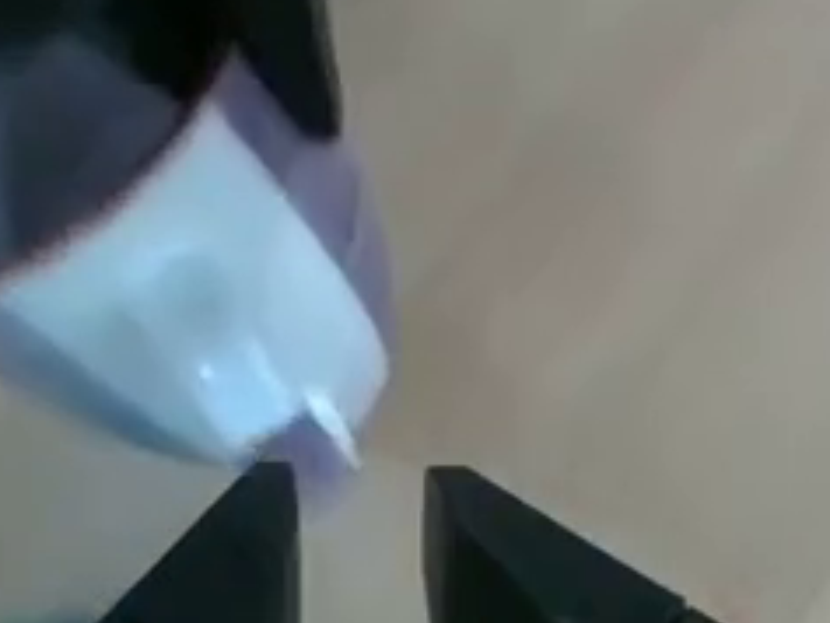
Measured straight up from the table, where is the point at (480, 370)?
~0 millimetres.
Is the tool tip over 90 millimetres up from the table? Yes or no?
Yes.
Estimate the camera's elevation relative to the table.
~303 millimetres.
